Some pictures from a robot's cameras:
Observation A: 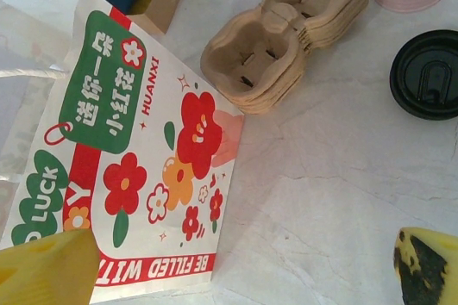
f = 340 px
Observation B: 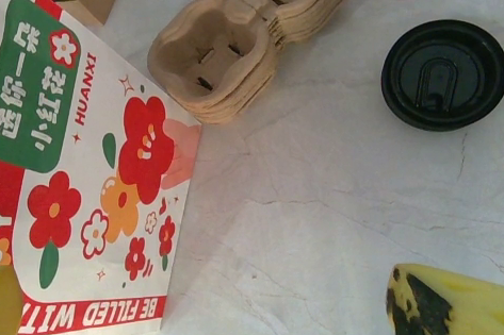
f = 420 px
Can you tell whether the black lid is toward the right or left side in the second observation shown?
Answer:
right
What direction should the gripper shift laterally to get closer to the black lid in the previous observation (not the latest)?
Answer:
right
